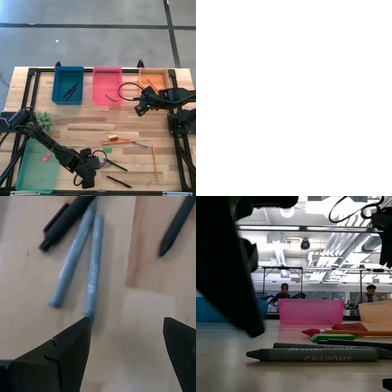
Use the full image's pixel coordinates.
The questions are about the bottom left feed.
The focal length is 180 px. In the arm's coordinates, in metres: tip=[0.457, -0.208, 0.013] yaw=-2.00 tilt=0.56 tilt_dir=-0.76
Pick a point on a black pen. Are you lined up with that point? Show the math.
Black pen: pixel (67, 220)
Where the gripper would land: (122, 326)
Offset right in the image ≈ -0.042 m
Offset up in the image ≈ 0.075 m
Image right, in the arm's axes = (cos(yaw), sin(yaw)) = (cos(-2.00), sin(-2.00)) = (-0.416, -0.909)
Image up, in the arm's axes = (-sin(yaw), cos(yaw)) = (0.909, -0.416)
Move = offset right · image right + offset up · image up = -0.042 · (-0.416, -0.909) + 0.075 · (0.909, -0.416) = (0.086, 0.007) m
Target = tip + move = (0.457, -0.208) + (0.086, 0.007) = (0.543, -0.201) m
Distance to move = √(0.086² + 0.007²) = 0.086 m
Lined up (within 0.02 m)? 0.086 ≥ 0.02, so no
